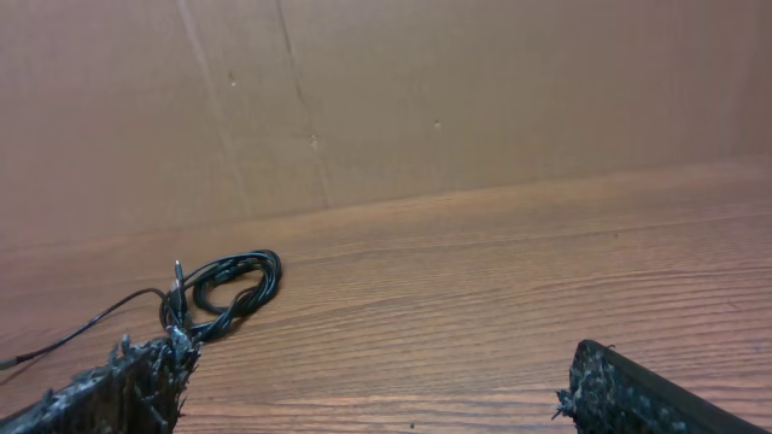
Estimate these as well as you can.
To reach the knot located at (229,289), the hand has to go left.
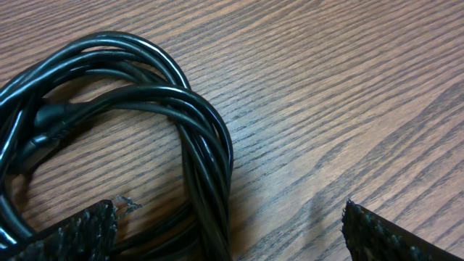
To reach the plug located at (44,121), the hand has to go left.
